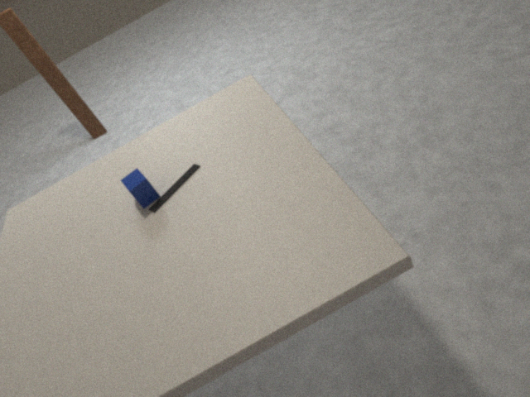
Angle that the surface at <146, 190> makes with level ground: 90 degrees
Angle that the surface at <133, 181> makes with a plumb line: 89 degrees
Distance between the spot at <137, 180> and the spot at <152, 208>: 7 centimetres
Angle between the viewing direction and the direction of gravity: 51 degrees
